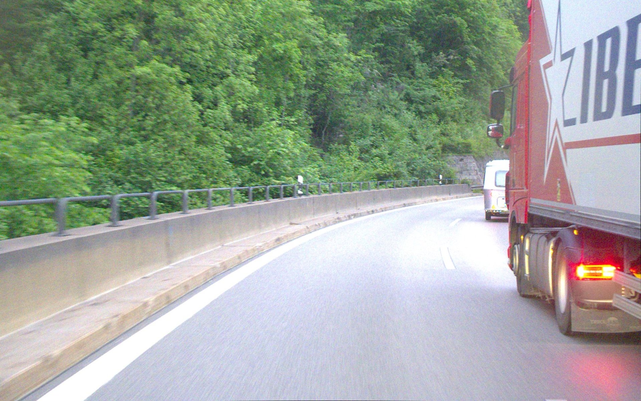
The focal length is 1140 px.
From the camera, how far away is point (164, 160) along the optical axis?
165 ft

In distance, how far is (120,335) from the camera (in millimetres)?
10420

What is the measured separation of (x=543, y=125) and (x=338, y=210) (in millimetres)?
26907

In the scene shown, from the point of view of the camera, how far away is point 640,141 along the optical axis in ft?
28.5

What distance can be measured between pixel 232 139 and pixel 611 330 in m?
48.3

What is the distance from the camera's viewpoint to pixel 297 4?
69733 millimetres

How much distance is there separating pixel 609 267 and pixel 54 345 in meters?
4.82

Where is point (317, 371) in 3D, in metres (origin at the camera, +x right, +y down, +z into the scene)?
(0.00, 1.38, 9.09)

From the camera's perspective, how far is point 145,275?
1499cm

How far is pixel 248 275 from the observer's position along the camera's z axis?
1758 centimetres

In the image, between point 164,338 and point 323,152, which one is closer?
point 164,338

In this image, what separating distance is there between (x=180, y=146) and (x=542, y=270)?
40.7 m

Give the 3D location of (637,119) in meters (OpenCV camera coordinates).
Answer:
(2.43, -0.58, 8.73)

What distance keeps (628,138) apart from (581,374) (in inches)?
76.1

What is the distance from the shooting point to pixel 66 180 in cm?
3563

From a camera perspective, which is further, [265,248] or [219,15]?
[219,15]

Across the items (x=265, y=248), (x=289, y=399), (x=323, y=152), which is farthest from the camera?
(x=323, y=152)

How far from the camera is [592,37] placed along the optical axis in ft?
34.3

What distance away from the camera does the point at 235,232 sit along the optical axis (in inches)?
893

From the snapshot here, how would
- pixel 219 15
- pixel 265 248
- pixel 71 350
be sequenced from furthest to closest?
pixel 219 15 → pixel 265 248 → pixel 71 350

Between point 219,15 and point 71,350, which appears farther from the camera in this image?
point 219,15

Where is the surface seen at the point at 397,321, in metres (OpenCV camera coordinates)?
(0.85, 1.35, 12.39)

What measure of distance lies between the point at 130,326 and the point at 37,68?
44413 mm
